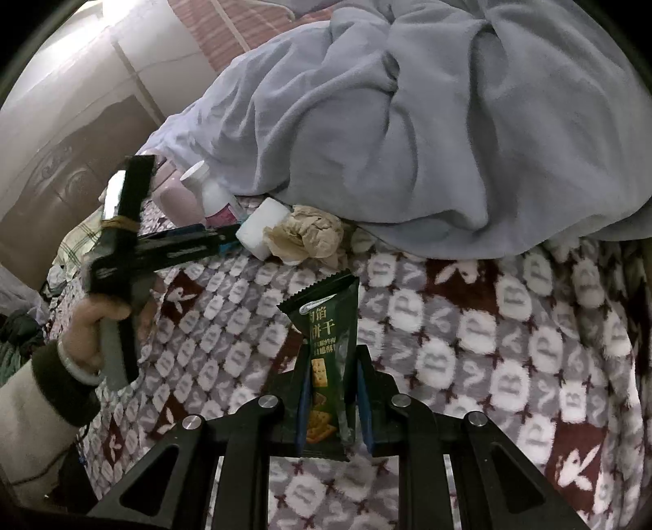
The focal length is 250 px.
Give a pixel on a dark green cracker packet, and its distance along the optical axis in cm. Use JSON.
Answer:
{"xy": [326, 325], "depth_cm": 10.6}

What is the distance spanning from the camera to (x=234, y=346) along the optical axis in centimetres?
20.2

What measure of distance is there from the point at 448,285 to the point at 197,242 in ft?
0.678

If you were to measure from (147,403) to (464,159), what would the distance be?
0.339 m

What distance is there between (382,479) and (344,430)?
0.057m

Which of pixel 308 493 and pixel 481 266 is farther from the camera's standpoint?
pixel 481 266

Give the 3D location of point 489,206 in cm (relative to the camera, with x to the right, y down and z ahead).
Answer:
(9.8, -5.1, 12.4)

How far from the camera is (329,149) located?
0.498 ft

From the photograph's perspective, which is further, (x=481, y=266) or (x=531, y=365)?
(x=481, y=266)

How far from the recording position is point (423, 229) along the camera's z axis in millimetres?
166

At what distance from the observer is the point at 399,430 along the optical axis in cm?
6.3

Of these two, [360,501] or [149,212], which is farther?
[149,212]

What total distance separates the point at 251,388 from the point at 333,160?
17.5 centimetres

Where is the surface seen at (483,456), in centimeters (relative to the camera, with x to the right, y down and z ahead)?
(4.0, 4.3, 4.5)

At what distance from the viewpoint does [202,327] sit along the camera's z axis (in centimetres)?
23.5

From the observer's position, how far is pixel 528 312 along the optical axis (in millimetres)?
118

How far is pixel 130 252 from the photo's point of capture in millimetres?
154

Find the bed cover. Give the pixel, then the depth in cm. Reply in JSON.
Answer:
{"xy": [489, 347], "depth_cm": 12.2}

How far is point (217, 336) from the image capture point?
0.218m
